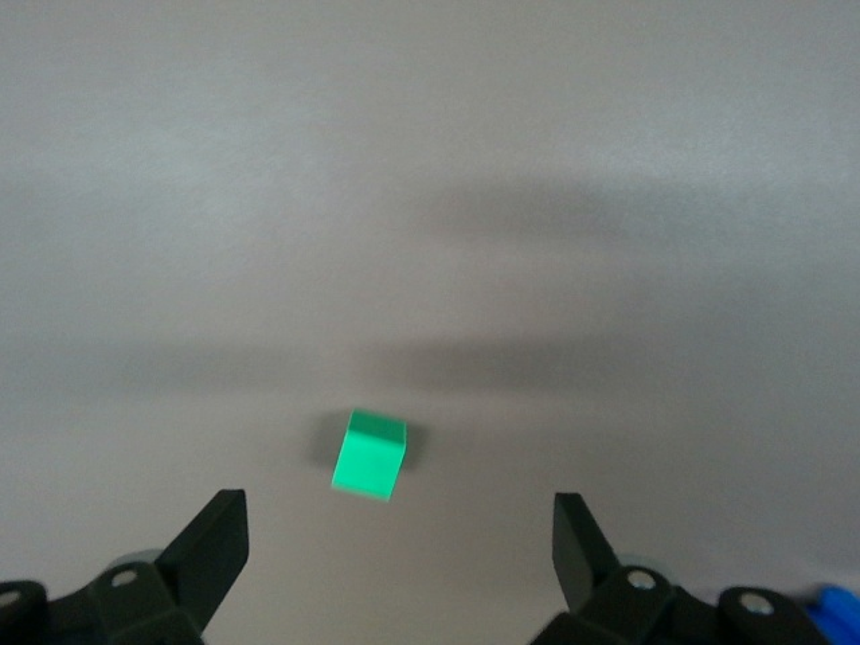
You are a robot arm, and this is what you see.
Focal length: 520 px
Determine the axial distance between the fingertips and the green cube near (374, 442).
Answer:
Approximately 5.2 in
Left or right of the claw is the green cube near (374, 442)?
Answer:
Left
